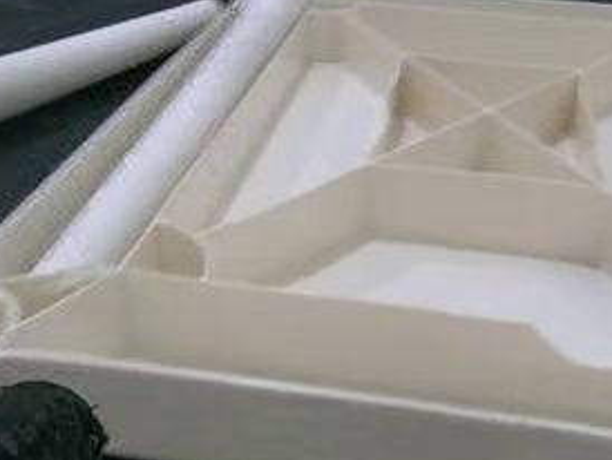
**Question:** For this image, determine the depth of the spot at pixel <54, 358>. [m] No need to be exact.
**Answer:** 0.24m

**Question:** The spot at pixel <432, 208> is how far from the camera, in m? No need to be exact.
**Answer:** 0.36m

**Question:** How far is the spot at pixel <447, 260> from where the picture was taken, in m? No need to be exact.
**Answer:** 0.36m

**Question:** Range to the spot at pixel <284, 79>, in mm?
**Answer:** 496mm

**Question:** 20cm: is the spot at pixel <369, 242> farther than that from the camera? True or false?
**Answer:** True

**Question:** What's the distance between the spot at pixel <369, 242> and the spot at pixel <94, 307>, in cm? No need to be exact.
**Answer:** 13cm

